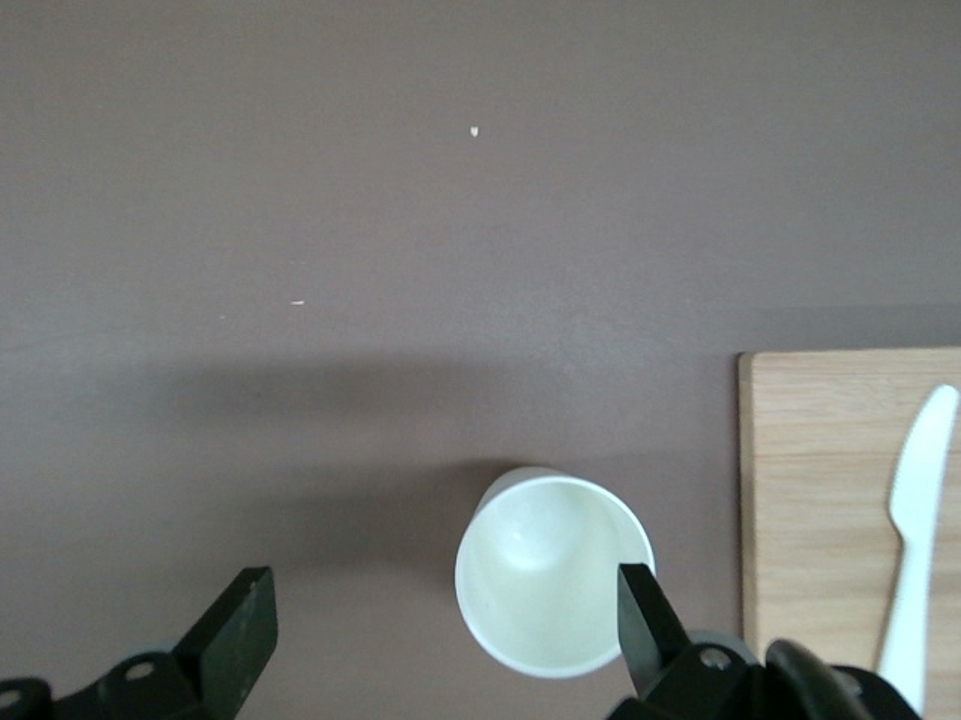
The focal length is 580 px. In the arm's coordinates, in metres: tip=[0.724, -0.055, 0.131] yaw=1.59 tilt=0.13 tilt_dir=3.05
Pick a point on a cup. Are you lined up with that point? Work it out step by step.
Cup: pixel (545, 543)
Where the gripper would land: (456, 483)
Offset right in the image ≈ 0.045 m
Offset up in the image ≈ -0.031 m
Image right, in the arm's axes = (cos(yaw), sin(yaw)) = (cos(1.59), sin(1.59)) = (-0.019, 1.000)
Image up, in the arm's axes = (-sin(yaw), cos(yaw)) = (-1.000, -0.019)
Move = offset right × image right + offset up × image up = 0.045 × (-0.019, 1.000) + (-0.031) × (-1.000, -0.019) = (0.030, 0.046) m
New position = tip + move = (0.724, -0.055) + (0.030, 0.046) = (0.754, -0.009) m
Length of the move = √(0.030² + 0.046²) = 0.055 m
Lined up (within 0.02 m)? 0.055 ≥ 0.02, so no
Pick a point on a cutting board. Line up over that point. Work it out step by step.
Cutting board: pixel (826, 416)
Where the gripper would land: (456, 483)
Offset right in the image ≈ 0.185 m
Offset up in the image ≈ 0.032 m
Image right, in the arm's axes = (cos(yaw), sin(yaw)) = (cos(1.59), sin(1.59)) = (-0.019, 1.000)
Image up, in the arm's axes = (-sin(yaw), cos(yaw)) = (-1.000, -0.019)
Move = offset right × image right + offset up × image up = 0.185 × (-0.019, 1.000) + 0.032 × (-1.000, -0.019) = (-0.036, 0.184) m
New position = tip + move = (0.724, -0.055) + (-0.036, 0.184) = (0.688, 0.129) m
Length of the move = √((-0.036)² + 0.184²) = 0.187 m
Lined up before moving (within 0.02 m)? 0.187 ≥ 0.02, so no
